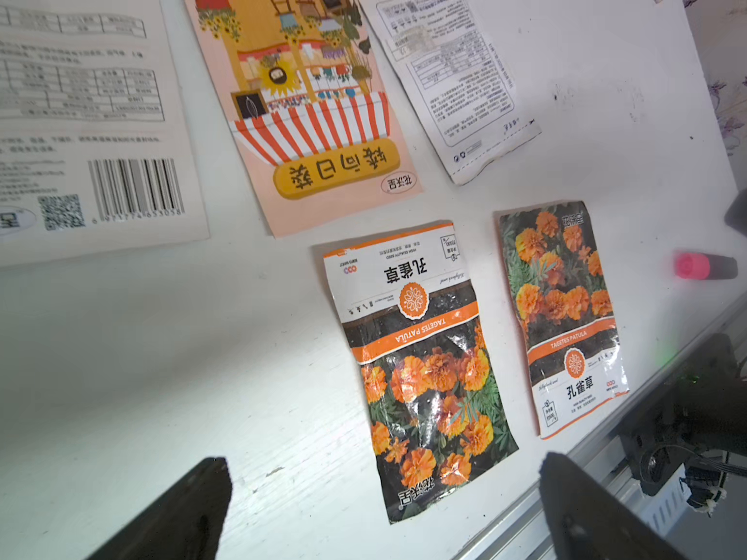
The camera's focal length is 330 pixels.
Operator question: how far should I jog the arm left/right and up/down to center on the barcode bag @ (53, 126)? Answer in a sentence. Go 16.7 cm to the left and 8.2 cm up.
Find the gripper displacement, left-right and up-down in the camera view, that aligns it with the peach striped bag @ (319, 115). Answer in a sentence. Go 4.4 cm to the left and 8.5 cm up.
Where does the small-print bag @ (460, 85) sit relative to the end effector, in its frame, along all three axes? Answer in a sentence. It's 5.9 cm to the right, 10.5 cm up and 23.6 cm forward.
distance from camera to the peach striped bag @ (319, 115)? Tell me briefly. Roughly 21.5 cm.
Along the approach direction, how far must the gripper still advance to reach the barcode bag @ (53, 126)? Tell me briefly. The barcode bag @ (53, 126): 11.7 cm.
